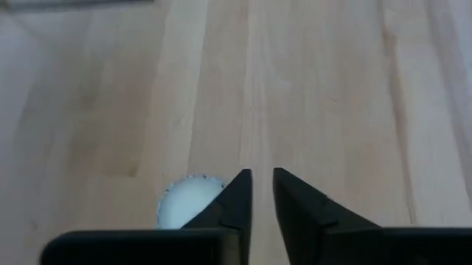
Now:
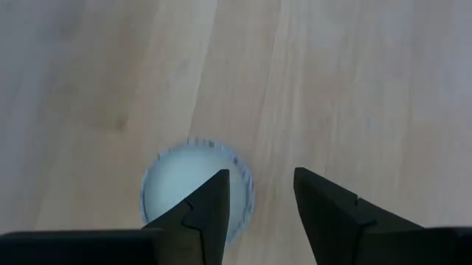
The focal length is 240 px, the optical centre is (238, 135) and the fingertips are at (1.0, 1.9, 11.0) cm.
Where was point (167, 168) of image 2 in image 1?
[174, 196]
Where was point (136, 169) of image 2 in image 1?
[149, 203]
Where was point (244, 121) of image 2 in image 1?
[228, 157]
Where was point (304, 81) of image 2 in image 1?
[269, 122]
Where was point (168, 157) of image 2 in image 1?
[175, 188]
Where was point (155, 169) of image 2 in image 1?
[166, 198]
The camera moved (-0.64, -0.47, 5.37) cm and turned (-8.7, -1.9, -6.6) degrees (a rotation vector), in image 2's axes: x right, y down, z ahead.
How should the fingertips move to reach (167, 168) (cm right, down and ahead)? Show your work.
Match in image 1: (174, 196)
Lens distortion: small, but the point shifts too little to triangulate reliably
Depth ≈ 12.9 cm
Right of the camera = (x − centre x) × depth ÷ focal length = (167 − 238) × 12.9 ÷ 240 = -3.8 cm
Down from the camera = (y − centre y) × depth ÷ focal length = (168 − 135) × 12.9 ÷ 240 = 1.8 cm
From the fingertips = (right, down, depth) − fingertips = (-3.8, 1.8, 12.9) − (1.0, 1.9, 11.0) = (-4.8, -0.1, 1.9) cm
Would the fingertips close on that exact spot? no
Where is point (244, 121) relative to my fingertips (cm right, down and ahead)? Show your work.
Match in image 1: (228, 157)
Lens distortion: small
Corrected for the turn = (228, 157) rotated by (8.7, 1.9, 6.6) degrees = (236, 120)
Shift in x = 236 − 244 = -8 px, too small to triangulate
Depth ≈ 16.5 cm
Right of the camera = (x − centre x) × depth ÷ focal length = (244 − 238) × 16.5 ÷ 240 = 0.4 cm
Down from the camera = (y − centre y) × depth ÷ focal length = (121 − 135) × 16.5 ÷ 240 = -1.0 cm
From the fingertips = (right, down, depth) − fingertips = (0.4, -1.0, 16.5) − (1.0, 1.9, 11.0) = (-0.6, -2.9, 5.5) cm
Would the fingertips close on that exact spot? no
